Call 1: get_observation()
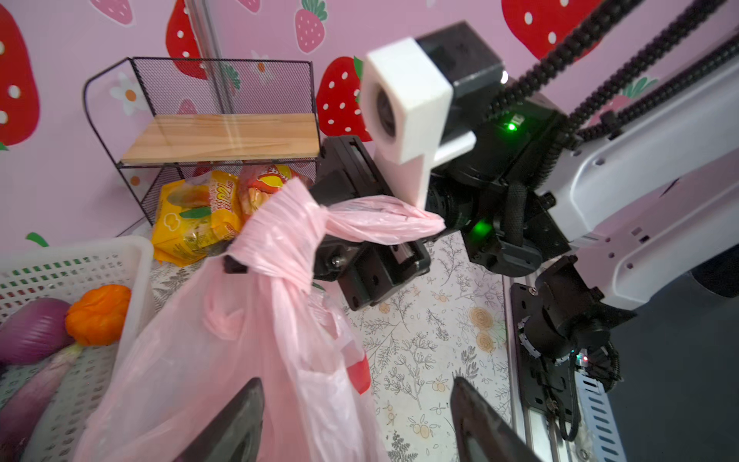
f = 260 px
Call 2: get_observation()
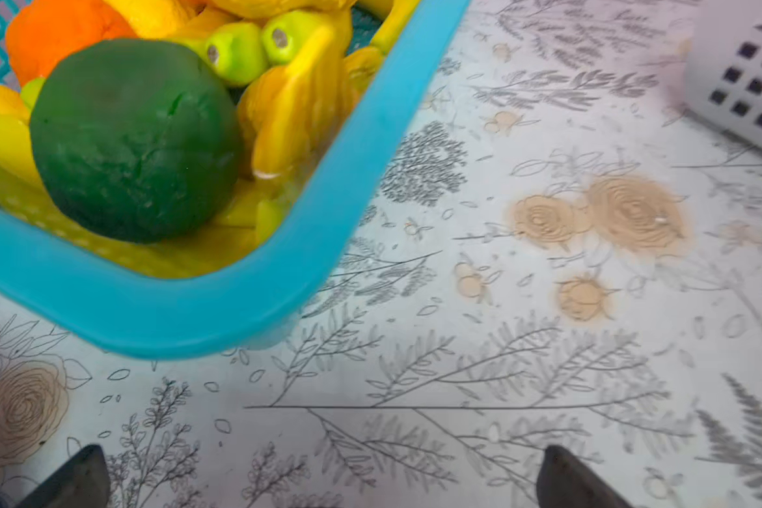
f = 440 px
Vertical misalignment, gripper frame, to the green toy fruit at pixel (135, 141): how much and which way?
Up: 4.9 cm
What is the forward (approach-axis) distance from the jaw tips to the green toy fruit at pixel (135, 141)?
Approximately 6.3 cm
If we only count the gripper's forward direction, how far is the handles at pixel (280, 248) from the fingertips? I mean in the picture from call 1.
Approximately 3.9 cm
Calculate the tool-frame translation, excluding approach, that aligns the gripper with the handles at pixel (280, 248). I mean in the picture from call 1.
Left: 3.3 cm, then up: 3.5 cm
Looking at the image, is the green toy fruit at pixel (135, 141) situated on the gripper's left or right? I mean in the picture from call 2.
Left
